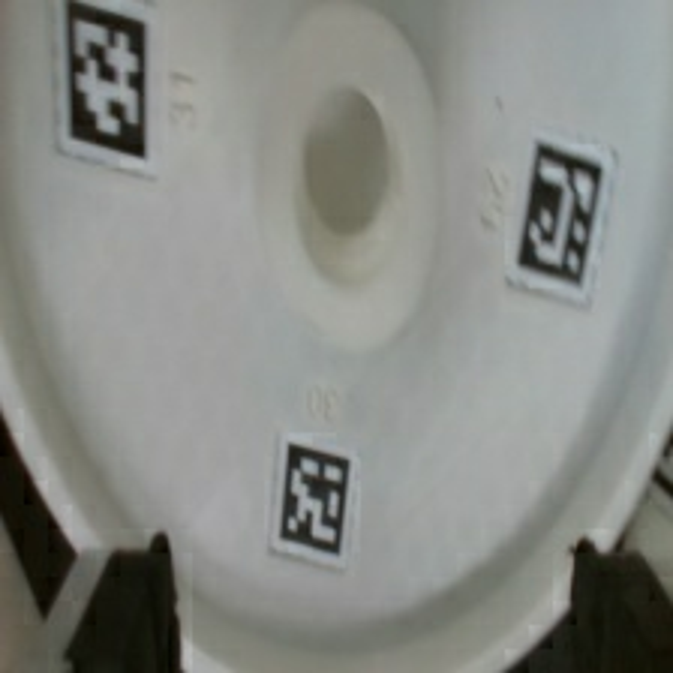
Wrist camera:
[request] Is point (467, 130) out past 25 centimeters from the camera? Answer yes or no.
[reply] No
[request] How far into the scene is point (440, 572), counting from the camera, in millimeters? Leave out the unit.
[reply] 164
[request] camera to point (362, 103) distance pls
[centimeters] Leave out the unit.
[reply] 13.1
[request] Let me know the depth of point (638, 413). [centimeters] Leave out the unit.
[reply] 14.8
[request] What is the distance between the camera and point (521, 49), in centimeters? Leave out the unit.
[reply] 13.0
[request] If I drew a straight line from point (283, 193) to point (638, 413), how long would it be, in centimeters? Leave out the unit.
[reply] 11.5
